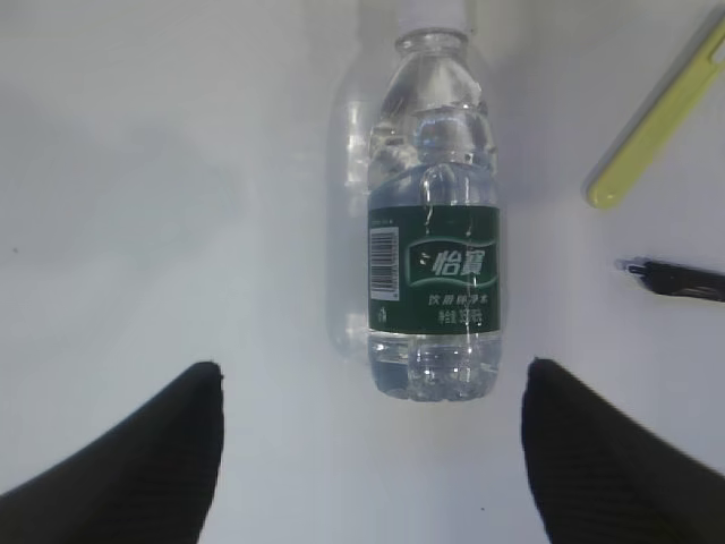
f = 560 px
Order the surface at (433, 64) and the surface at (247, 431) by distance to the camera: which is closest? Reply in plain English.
Out of the surface at (433, 64) and the surface at (247, 431), closest to the camera is the surface at (433, 64).
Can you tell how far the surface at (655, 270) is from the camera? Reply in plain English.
Judging by eye, the surface at (655, 270) is 290 millimetres from the camera.
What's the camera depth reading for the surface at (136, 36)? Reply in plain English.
The surface at (136, 36) is at a depth of 276 millimetres.
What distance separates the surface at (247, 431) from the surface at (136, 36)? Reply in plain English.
Going straight from the surface at (247, 431) to the surface at (136, 36) covers 203 millimetres.
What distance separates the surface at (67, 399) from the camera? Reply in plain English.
The camera sees the surface at (67, 399) at a depth of 275 millimetres.
